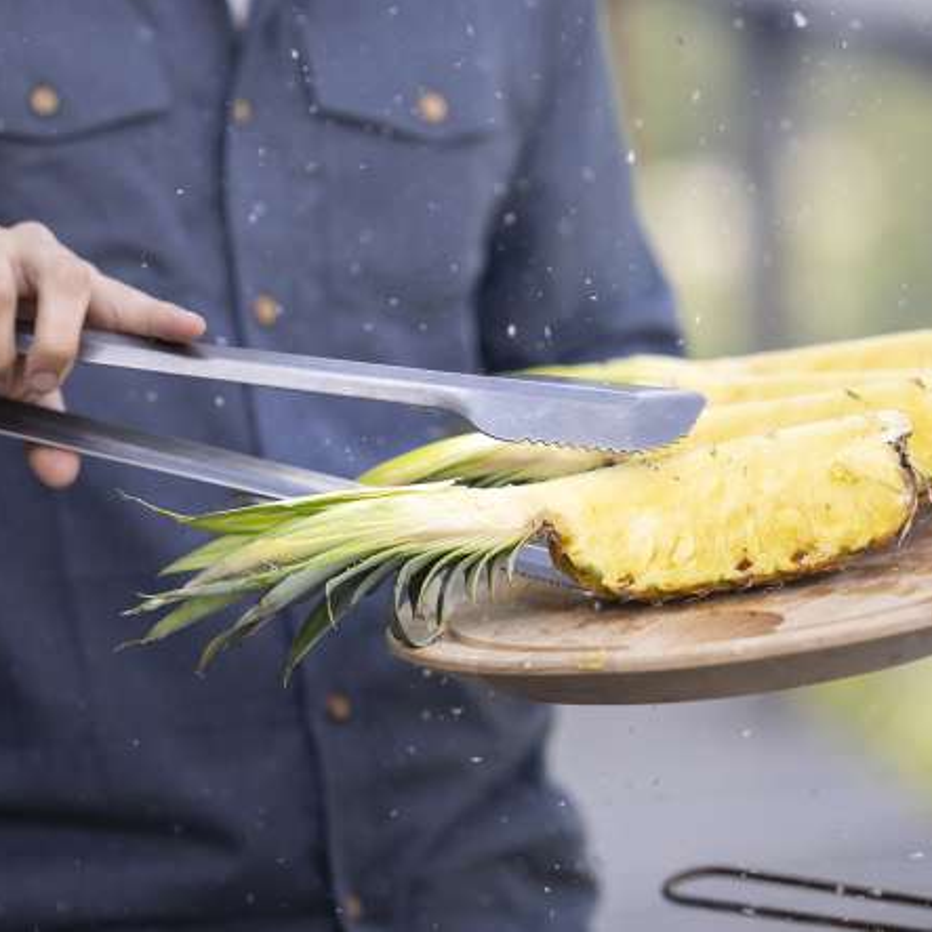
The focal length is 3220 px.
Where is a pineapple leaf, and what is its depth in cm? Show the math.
Location: (270, 606)
Edge pixels: (198, 665), (335, 562)
Size in pixels = sqrt((335 - 198)^2 + (665 - 562)^2) = 171 px
Real size: about 6.7 cm
Depth = focal length * real size / size in pixels = 3220 * 6.7 / 171 = 126.2 cm
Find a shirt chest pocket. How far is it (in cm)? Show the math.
Location: (407, 165)
Edge pixels: (396, 38), (417, 310)
Size in pixels = sqrt((417 - 396)^2 + (310 - 38)^2) = 273 px
Real size: about 13.8 cm
Depth = focal length * real size / size in pixels = 3220 * 13.8 / 273 = 162.8 cm
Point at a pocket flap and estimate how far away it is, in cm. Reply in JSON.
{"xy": [34, 76], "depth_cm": 155.7}
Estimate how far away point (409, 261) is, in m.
1.624
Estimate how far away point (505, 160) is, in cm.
168.2
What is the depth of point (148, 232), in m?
1.557
